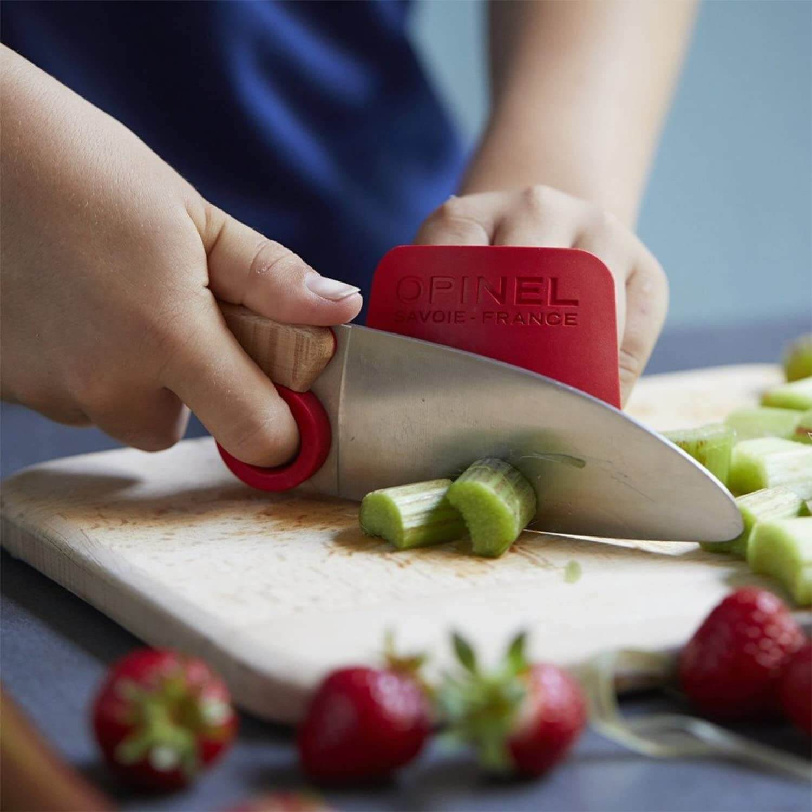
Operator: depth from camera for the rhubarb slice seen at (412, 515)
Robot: 43cm
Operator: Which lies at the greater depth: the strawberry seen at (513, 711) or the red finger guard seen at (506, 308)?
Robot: The red finger guard
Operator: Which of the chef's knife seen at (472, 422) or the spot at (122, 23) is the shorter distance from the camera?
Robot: The chef's knife seen at (472, 422)
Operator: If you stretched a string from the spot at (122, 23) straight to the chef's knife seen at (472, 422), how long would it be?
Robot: 23cm
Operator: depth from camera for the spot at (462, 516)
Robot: 44cm
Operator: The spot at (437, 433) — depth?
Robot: 45cm
